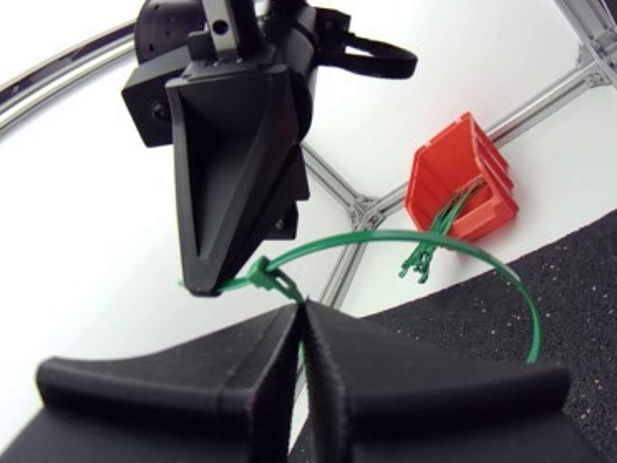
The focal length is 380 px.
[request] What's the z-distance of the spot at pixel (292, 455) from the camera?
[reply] I'd estimate 0.493m.
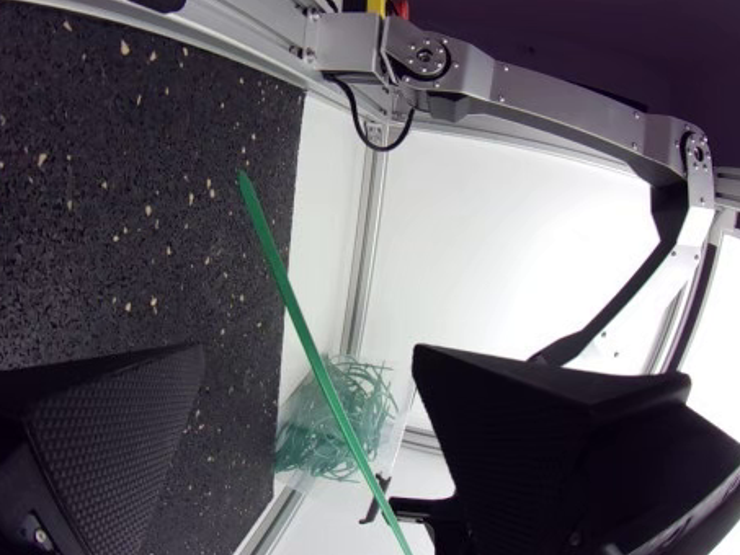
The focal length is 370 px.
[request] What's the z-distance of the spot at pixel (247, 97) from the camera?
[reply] I'd estimate 0.245m.
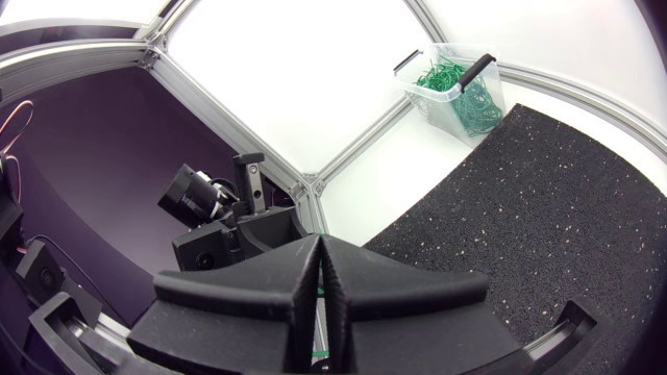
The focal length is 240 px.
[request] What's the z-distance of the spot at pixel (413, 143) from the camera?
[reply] I'd estimate 0.635m.
